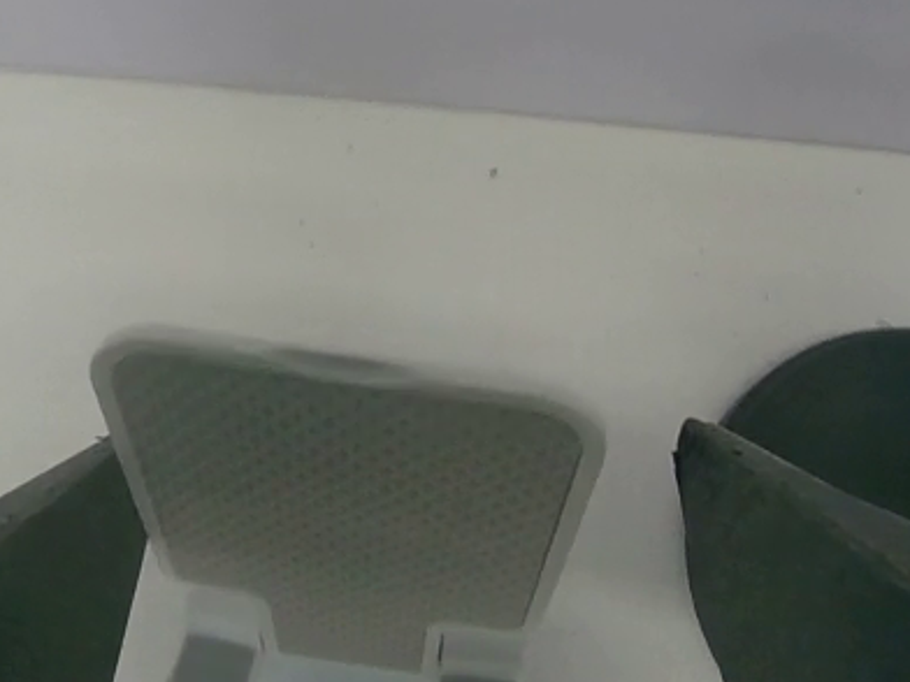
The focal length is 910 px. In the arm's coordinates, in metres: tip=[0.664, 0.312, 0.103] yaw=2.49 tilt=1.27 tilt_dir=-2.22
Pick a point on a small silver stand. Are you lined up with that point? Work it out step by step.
Small silver stand: at (351, 516)
Going straight down, the gripper lands at: (422, 528)
Gap right in the image: about -0.008 m
Gap up in the image: about -0.015 m
Image right, in the arm's axes = (cos(yaw), sin(yaw)) = (cos(2.49), sin(2.49)) = (-0.795, 0.606)
Image up, in the arm's axes = (-sin(yaw), cos(yaw)) = (-0.606, -0.795)
Move = gap right * image right + gap up * image up = -0.008 * (-0.795, 0.606) + (-0.015) * (-0.606, -0.795) = (0.015, 0.007) m
Target = tip + move = (0.664, 0.312) + (0.015, 0.007) = (0.679, 0.319) m
Length of the move = sqrt(0.015^2 + 0.007^2) = 0.017 m
Lined up (within 0.02 m)? 0.017 < 0.02, so yes
